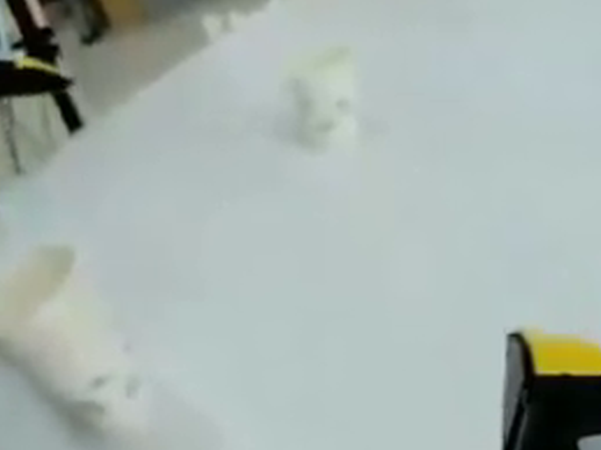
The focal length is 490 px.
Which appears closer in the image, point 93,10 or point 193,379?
point 193,379

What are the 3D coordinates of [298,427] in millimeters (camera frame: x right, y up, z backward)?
(2, -113, -256)

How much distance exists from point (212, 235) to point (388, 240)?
0.490 feet

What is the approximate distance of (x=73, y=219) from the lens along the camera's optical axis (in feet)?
1.619

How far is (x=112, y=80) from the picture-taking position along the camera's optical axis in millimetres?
3740

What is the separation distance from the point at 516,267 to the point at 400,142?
0.187 metres

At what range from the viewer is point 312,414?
0.856ft

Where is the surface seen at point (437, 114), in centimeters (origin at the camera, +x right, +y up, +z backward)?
(13.6, 10.3, -46.2)

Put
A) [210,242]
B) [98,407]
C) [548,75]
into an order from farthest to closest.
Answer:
[548,75] > [210,242] > [98,407]

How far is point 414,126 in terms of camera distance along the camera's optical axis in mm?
458

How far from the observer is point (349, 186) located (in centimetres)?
41.5

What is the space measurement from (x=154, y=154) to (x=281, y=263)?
286 millimetres

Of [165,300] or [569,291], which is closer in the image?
[569,291]

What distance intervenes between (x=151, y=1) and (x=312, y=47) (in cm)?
488.3

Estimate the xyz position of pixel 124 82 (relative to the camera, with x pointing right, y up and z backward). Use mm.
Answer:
(-1377, 1095, -3561)

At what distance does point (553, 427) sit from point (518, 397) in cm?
1.5

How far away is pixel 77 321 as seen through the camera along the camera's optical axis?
0.228 meters

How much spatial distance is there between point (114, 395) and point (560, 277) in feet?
0.890

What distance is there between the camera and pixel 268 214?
414 millimetres

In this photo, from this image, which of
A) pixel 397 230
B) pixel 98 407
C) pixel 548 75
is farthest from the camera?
pixel 548 75

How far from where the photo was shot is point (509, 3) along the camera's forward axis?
63.3cm

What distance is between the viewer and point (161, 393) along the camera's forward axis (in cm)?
29.5

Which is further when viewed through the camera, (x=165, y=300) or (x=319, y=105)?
(x=319, y=105)
